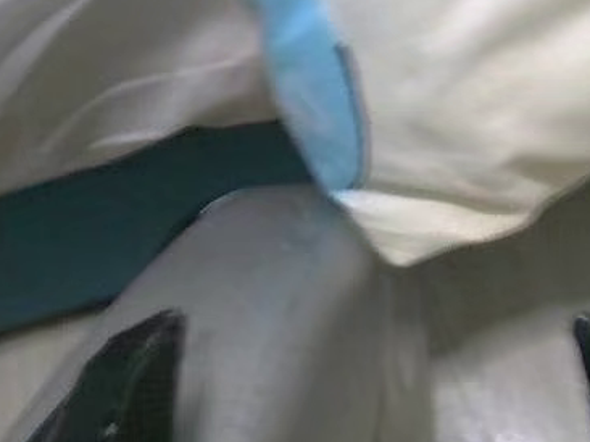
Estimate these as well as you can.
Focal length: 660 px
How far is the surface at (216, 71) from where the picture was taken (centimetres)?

28.0 centimetres

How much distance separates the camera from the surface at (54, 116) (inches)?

11.5 inches

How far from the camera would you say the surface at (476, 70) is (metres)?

0.151 metres

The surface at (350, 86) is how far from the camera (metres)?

0.161 metres

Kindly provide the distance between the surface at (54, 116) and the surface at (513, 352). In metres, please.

0.357 metres

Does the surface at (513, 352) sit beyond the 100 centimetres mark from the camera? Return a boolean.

false

